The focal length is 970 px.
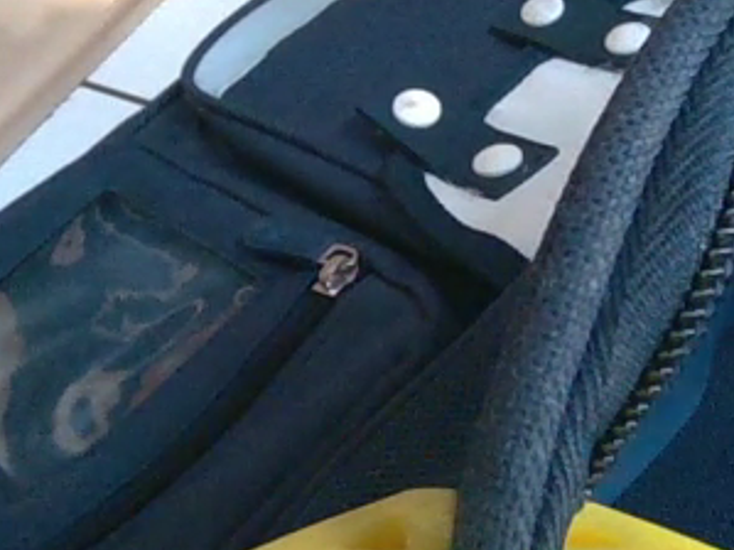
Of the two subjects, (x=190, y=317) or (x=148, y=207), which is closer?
(x=190, y=317)

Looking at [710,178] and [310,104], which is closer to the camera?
[710,178]

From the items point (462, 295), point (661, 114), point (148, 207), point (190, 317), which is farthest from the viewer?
point (148, 207)

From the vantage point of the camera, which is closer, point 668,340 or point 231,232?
point 668,340

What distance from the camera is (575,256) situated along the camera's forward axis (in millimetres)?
69

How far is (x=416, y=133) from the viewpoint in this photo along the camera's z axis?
279 millimetres

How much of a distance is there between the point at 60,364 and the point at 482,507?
22.9 cm

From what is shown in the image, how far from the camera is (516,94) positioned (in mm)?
282

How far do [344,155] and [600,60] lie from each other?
0.264 feet

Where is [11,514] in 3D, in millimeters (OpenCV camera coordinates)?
(-85, 57, 245)

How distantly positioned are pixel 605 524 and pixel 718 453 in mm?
112

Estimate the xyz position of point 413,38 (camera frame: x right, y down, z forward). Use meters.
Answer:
(0.015, -0.078, 0.313)

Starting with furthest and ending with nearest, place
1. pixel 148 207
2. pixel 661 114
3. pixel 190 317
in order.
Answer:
pixel 148 207
pixel 190 317
pixel 661 114

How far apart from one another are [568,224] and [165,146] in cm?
26.1

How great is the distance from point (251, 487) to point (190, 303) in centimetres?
6.6

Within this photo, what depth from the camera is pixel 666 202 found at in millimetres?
72

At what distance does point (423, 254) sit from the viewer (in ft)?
0.840

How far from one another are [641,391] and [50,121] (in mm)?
435

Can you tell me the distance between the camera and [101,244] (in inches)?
11.83

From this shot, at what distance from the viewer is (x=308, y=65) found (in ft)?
1.042

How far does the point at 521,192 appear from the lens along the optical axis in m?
0.254

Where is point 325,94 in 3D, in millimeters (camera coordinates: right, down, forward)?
(-13, -57, 306)

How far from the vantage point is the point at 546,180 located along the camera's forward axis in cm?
25.5
